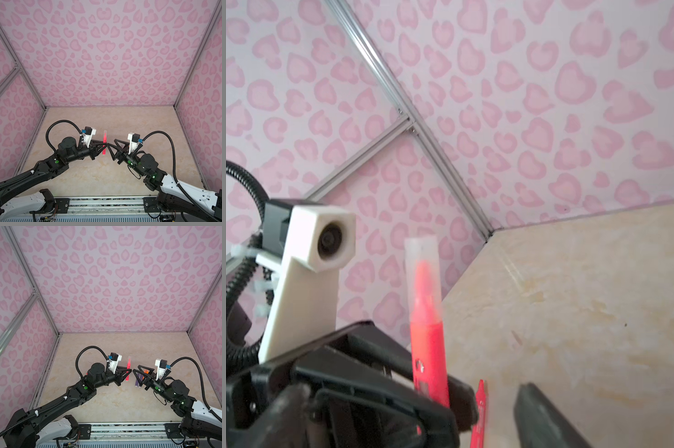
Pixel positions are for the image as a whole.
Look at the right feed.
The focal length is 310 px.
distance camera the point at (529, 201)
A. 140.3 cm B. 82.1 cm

B

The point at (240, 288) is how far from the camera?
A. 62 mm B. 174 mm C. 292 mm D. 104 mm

B

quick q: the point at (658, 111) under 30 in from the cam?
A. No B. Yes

B

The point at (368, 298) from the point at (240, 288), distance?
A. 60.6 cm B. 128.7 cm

A

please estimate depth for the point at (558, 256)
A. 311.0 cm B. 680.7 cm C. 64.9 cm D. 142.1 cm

C

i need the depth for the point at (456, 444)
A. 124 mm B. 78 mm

A

